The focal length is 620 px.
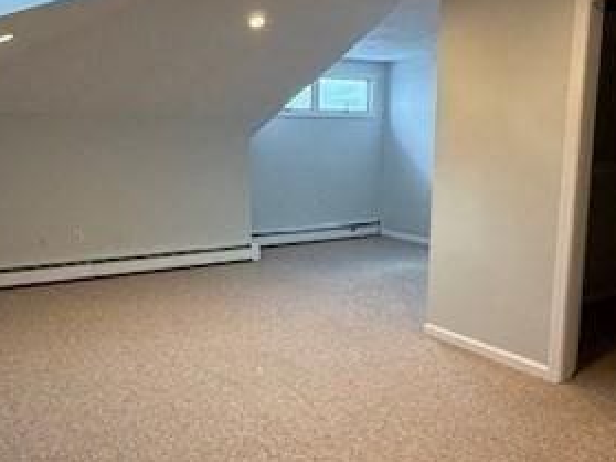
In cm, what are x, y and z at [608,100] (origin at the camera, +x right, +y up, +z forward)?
(220, 97, 480)

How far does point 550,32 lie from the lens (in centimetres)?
324

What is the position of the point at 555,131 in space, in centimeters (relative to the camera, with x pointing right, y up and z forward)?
(124, 51, 327)

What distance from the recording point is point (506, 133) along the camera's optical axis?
3509 mm

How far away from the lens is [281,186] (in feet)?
24.6

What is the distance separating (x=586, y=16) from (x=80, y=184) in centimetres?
438

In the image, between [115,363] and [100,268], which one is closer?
[115,363]

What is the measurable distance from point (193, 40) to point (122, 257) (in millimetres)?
2384

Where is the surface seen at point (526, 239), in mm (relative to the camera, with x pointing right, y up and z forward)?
(1165, -47, 3473)

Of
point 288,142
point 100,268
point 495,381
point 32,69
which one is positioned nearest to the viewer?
point 495,381

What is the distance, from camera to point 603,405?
3.20 m

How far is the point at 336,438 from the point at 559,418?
108 centimetres

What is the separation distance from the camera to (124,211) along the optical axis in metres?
5.95

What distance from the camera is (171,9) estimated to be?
13.4ft

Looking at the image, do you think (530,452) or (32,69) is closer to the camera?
(530,452)

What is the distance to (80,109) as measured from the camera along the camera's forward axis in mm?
5447

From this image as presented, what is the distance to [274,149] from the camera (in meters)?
7.36

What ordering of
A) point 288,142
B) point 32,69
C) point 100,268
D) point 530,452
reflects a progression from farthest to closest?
point 288,142, point 100,268, point 32,69, point 530,452

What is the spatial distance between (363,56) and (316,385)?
514 centimetres

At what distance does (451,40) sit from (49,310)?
349 centimetres

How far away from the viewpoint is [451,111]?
379 cm

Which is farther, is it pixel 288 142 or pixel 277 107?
pixel 288 142

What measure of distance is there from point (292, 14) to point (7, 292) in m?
3.34
